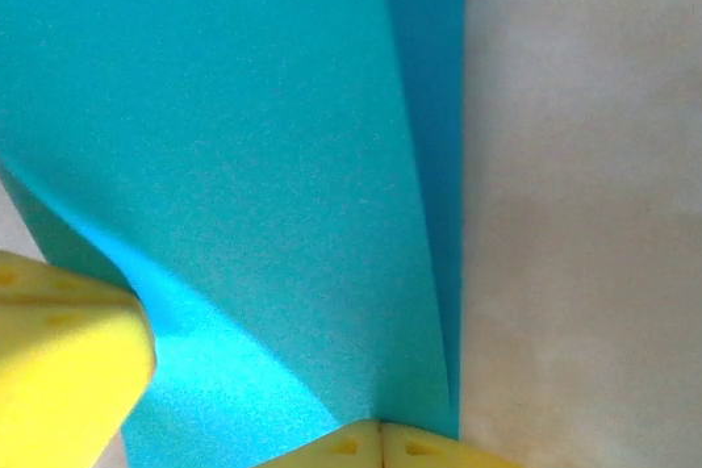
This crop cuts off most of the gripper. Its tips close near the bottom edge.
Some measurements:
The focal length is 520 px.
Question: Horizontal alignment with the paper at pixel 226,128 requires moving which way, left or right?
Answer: I'm going with left.

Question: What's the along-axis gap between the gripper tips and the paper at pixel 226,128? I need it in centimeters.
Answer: 1 cm more.

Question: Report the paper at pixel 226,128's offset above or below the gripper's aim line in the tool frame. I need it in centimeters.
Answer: You'd move 6 cm up.

